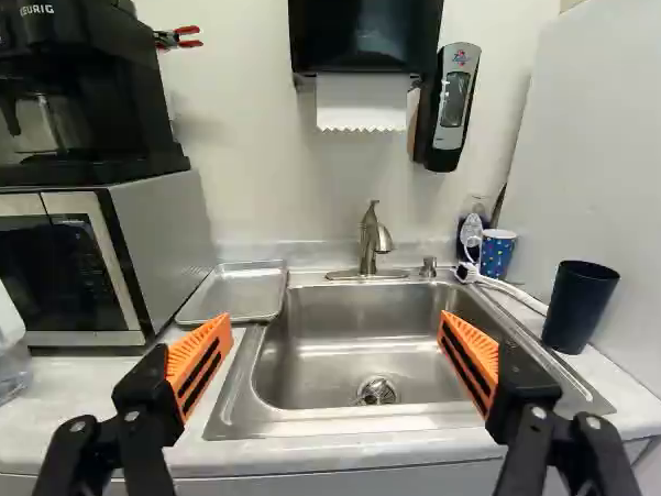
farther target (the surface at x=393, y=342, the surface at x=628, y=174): the surface at x=393, y=342
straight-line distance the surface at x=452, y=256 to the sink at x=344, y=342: 18.5 inches
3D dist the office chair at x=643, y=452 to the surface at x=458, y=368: no office chair in this image
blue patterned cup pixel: x=499, y=253
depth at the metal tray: 28.2 inches
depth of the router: not in this picture
